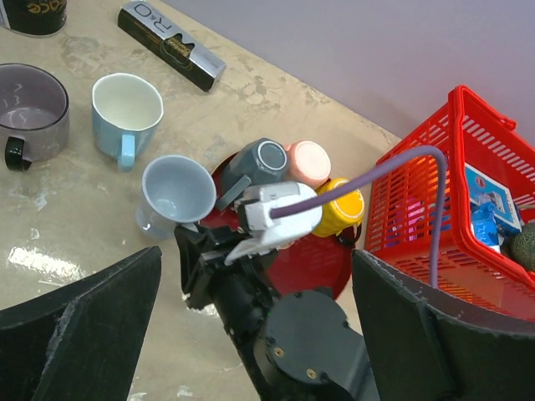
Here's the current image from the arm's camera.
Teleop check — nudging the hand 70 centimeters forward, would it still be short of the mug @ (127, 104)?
no
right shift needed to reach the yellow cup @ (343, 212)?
yes
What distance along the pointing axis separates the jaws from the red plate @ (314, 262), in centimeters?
22.6 centimeters forward.
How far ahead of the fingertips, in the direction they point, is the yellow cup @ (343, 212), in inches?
10.3 inches forward.
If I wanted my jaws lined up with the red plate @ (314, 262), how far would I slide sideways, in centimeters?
Probably 8.4 centimeters right.
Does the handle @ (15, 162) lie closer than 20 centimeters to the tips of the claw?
no
